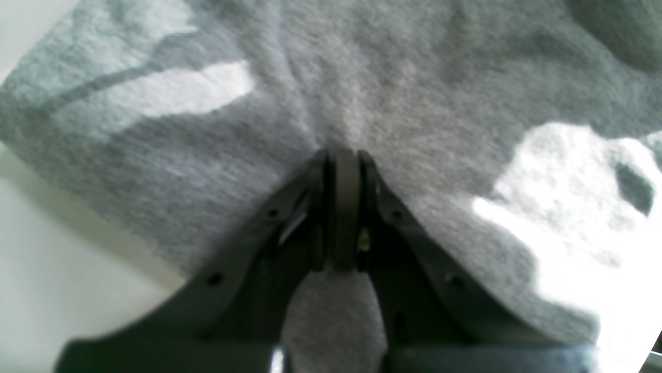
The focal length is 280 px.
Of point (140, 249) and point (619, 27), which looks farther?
point (619, 27)

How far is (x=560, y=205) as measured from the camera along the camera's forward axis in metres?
0.13

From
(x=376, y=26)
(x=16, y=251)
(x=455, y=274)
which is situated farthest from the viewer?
(x=376, y=26)

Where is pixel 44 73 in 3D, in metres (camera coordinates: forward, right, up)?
(0.109, -0.116, 0.046)

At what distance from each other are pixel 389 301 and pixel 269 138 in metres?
0.08

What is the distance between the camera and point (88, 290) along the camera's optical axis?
3.92 inches

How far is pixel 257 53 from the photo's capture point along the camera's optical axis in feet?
0.40

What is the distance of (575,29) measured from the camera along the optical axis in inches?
5.58

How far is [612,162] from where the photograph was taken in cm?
13.7

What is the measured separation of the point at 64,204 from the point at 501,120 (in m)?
0.19

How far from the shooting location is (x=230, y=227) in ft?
0.36

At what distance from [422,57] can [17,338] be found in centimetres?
19.6

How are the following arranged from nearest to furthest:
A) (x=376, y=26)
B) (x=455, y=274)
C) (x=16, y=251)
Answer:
(x=455, y=274)
(x=16, y=251)
(x=376, y=26)

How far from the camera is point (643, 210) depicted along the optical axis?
5.29 inches

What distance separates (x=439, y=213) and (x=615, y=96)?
112 millimetres

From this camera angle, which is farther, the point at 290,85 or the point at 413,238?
the point at 290,85

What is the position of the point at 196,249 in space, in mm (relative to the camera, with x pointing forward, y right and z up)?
(108, -54, -23)

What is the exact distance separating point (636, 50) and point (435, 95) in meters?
0.11

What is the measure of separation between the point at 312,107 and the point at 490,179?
0.292ft

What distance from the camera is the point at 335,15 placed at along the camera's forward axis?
0.13 metres

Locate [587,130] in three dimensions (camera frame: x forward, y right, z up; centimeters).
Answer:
(13.8, 12.5, 2.9)

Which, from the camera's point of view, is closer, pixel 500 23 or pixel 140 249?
pixel 140 249

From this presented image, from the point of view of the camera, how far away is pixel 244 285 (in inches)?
2.44
